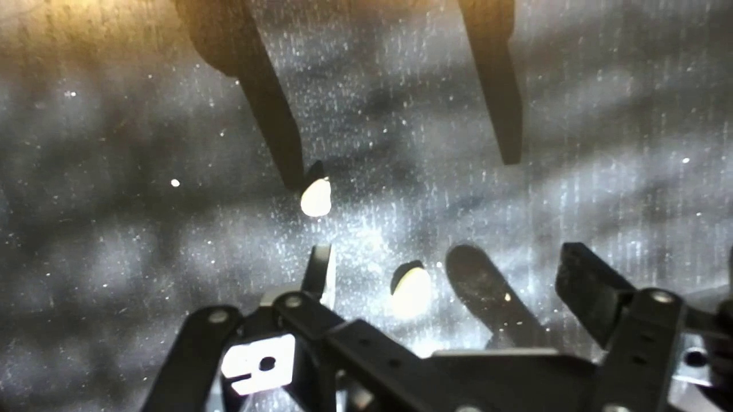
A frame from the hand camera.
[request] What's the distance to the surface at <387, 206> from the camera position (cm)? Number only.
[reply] 17.6
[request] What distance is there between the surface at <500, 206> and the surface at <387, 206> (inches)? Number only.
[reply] 1.9
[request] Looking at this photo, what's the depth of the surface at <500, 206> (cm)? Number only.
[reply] 18.0
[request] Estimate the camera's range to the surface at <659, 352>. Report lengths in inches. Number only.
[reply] 3.4
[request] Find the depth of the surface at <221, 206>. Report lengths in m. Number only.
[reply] 0.171
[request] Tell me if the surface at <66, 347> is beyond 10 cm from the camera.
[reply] Yes
